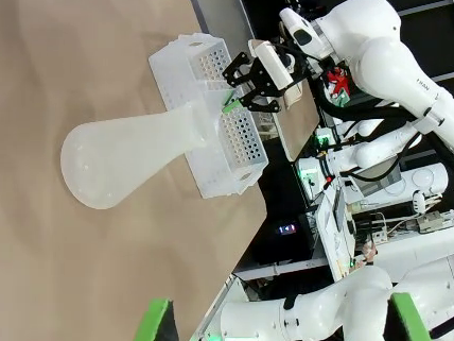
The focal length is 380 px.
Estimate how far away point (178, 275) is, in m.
0.54
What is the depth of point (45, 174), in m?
0.35
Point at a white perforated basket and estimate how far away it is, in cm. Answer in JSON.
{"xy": [184, 65], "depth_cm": 58.1}
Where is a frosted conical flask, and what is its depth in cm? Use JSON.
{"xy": [110, 155], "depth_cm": 40.6}
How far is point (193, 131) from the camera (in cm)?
35.4
